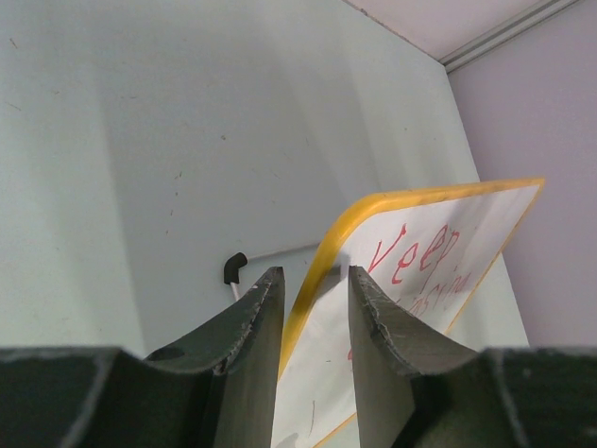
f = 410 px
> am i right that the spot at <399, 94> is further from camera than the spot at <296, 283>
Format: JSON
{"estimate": true}
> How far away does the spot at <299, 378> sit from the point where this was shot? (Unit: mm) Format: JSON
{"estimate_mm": 189}
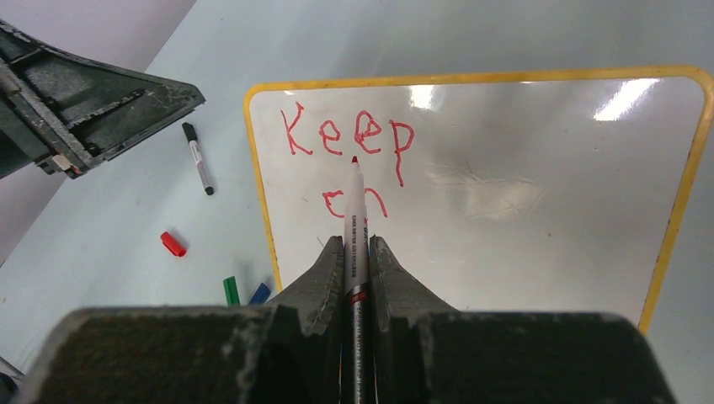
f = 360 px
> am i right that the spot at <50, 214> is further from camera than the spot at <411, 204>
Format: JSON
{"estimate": true}
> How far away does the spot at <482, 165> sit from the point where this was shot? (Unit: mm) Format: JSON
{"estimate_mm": 243}
